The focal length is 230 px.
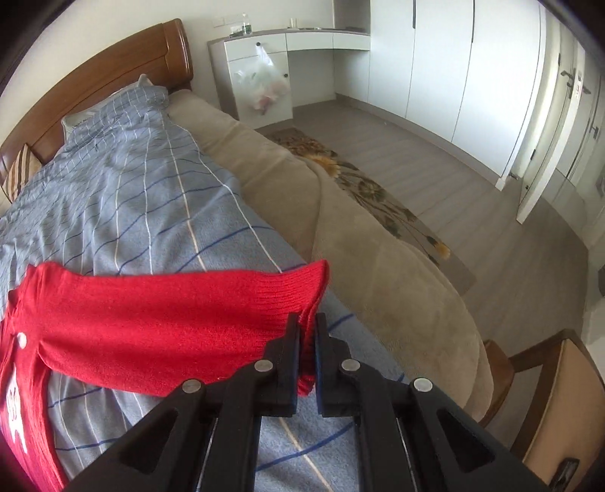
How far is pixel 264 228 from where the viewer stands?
194 millimetres

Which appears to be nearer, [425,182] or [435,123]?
[425,182]

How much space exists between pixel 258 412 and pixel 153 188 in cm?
28.4

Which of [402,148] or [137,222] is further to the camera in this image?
[402,148]

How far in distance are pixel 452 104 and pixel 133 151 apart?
170.1 centimetres

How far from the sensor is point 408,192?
1041 mm

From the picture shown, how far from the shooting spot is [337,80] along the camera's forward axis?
178.7cm

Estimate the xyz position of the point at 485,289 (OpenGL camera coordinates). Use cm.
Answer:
(71.1, -11.3, -71.3)

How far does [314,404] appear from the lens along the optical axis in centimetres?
11.1

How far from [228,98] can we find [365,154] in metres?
0.993

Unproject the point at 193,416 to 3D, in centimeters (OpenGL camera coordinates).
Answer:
(-3.2, -4.5, -5.0)

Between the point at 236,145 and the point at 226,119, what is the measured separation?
235mm

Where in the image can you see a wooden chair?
[548, 397]

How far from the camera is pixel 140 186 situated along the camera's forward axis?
9.68 inches

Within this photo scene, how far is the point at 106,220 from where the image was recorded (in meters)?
0.224

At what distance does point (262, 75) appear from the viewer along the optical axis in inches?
41.97

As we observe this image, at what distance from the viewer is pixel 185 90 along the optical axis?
1060 mm

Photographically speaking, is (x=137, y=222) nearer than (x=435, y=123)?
Yes
